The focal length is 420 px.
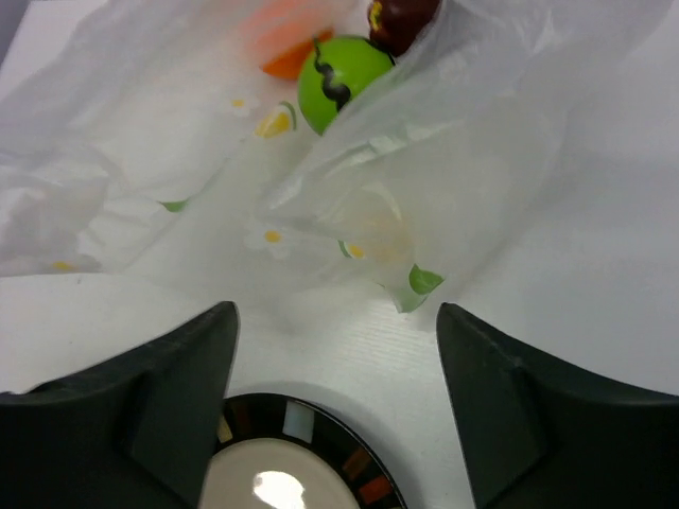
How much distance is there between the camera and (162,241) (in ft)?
1.31

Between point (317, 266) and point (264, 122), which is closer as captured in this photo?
point (317, 266)

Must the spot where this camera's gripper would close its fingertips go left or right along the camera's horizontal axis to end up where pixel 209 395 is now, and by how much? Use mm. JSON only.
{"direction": "left", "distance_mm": 36}

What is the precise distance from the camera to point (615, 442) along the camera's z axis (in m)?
0.05

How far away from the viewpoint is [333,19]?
0.40 metres

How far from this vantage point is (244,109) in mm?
413

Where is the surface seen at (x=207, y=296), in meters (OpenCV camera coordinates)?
(-0.113, 0.038, 0.368)

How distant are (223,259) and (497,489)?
1.039 ft

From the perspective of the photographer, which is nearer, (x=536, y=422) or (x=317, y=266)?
(x=536, y=422)

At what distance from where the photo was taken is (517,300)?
294mm

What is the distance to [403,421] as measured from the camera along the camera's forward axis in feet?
0.96

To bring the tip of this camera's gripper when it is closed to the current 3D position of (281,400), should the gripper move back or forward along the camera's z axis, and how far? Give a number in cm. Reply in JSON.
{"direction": "forward", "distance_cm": 14.9}

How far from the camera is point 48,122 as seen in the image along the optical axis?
50.2 centimetres

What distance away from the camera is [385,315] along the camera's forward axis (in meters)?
0.32

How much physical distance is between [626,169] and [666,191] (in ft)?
0.10

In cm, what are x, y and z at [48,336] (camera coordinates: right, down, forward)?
(-28.5, 8.3, 41.0)

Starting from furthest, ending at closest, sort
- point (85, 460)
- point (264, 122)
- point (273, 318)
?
point (264, 122) → point (273, 318) → point (85, 460)

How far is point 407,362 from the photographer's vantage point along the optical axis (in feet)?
1.00

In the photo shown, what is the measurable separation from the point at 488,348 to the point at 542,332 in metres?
0.22

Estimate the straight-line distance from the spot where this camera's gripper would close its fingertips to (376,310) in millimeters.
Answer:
177

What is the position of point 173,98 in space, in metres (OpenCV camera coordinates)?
(-0.175, -0.167, 0.447)

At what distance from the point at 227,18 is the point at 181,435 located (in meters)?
0.48

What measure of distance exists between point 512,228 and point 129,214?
1.174 ft

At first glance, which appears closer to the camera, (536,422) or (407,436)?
(536,422)

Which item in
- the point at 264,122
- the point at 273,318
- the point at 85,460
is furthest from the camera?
the point at 264,122

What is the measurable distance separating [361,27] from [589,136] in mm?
226

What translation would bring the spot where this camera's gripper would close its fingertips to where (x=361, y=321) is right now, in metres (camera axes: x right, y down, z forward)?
(0.020, 0.032, 0.173)
